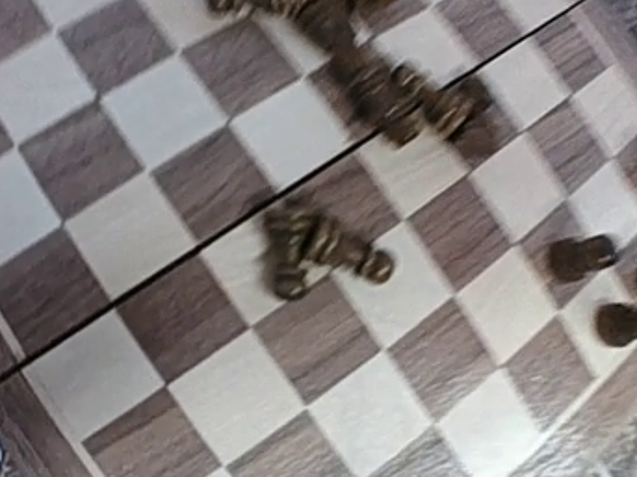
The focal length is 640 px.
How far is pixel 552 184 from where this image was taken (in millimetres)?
226

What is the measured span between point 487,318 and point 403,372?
1.38 inches

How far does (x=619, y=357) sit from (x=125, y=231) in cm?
18.1

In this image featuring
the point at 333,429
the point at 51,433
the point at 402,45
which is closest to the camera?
the point at 51,433

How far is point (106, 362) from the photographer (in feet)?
0.581

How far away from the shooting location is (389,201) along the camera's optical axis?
0.208 m

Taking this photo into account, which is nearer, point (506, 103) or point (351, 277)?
point (351, 277)

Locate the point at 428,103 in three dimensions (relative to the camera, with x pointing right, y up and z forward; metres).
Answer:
(0.037, 0.045, 0.208)

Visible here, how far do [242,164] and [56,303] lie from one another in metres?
0.072

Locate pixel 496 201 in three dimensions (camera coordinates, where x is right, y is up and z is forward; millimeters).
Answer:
(63, 13, 218)

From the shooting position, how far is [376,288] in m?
0.201

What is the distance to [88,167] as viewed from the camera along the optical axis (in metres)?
0.187

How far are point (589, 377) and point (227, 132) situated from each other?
0.506 feet

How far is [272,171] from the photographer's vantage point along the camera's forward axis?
20.0 cm

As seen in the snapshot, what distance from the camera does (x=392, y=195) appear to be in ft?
0.684

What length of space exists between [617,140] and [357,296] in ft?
0.424

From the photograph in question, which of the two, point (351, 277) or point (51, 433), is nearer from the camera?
point (51, 433)

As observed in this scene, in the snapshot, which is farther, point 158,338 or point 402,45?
point 402,45

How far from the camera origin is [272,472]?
18.3 cm

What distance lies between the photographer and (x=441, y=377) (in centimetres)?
20.2

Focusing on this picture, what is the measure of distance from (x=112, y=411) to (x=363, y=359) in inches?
3.06

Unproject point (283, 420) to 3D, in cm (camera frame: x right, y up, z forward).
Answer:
(-1.0, -5.5, 18.7)

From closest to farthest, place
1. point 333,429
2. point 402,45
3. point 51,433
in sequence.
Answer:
point 51,433 < point 333,429 < point 402,45
